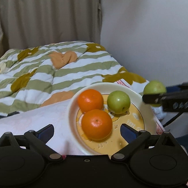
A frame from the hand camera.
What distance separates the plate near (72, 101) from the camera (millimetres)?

Approximately 231mm.

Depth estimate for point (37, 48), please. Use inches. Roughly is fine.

Approximately 36in.

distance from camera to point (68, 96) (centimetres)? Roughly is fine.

Approximately 47cm.

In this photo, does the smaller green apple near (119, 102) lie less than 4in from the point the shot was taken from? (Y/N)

N.

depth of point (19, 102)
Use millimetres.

Approximately 415mm.

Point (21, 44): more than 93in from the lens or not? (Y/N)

N.

